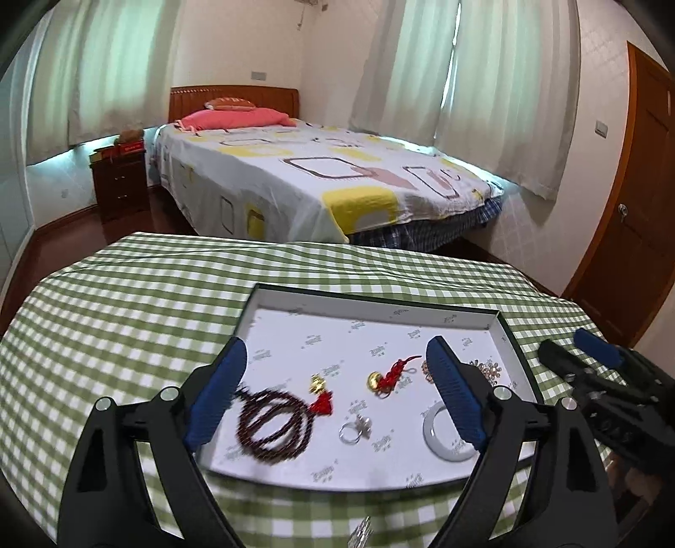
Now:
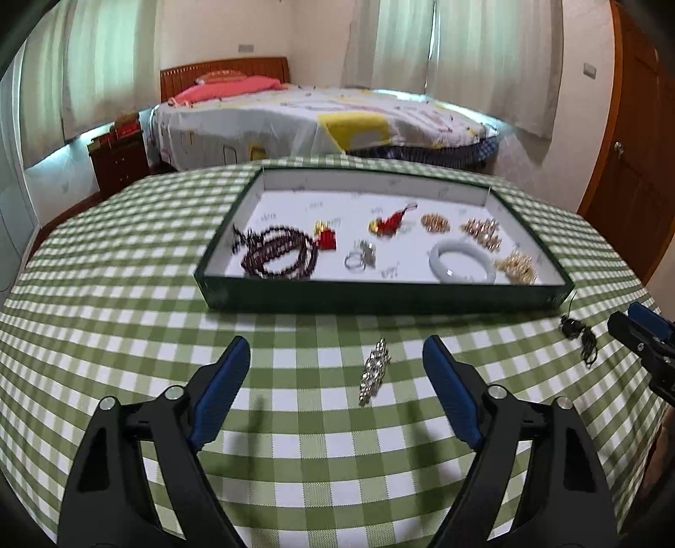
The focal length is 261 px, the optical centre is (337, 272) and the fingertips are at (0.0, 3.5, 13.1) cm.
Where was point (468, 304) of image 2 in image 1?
[451, 484]
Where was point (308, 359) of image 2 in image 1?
[302, 529]
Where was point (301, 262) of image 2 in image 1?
[295, 438]
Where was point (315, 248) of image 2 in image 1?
[310, 418]
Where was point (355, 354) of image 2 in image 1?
[343, 527]
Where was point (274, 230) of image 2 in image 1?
[269, 395]
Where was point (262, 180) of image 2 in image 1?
[257, 299]
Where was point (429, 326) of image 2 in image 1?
[411, 497]
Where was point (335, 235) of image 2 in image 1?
[332, 397]
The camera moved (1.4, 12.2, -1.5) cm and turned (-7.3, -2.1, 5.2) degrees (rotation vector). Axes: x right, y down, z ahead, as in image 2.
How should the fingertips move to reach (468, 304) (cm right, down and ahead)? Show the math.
Match in image 1: (451, 484)
Lens distortion: too large to triangulate
Depth: about 18.1 cm
Right of the camera: about 10.0 cm
Down from the camera: about 2.4 cm
Offset = (right, down, depth) - fingertips = (10.0, 2.4, 18.1) - (0.0, 3.5, 13.1) = (10.0, -1.1, 5.0) cm
Between the fingers? no
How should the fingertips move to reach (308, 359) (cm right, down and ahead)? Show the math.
Match in image 1: (302, 529)
Lens distortion: too large to triangulate
Depth: about 15.9 cm
Right of the camera: about -1.9 cm
Down from the camera: about 5.5 cm
Offset = (right, down, depth) - fingertips = (-1.9, 5.5, 15.9) - (0.0, 3.5, 13.1) = (-1.9, 2.0, 2.8) cm
Between the fingers? no
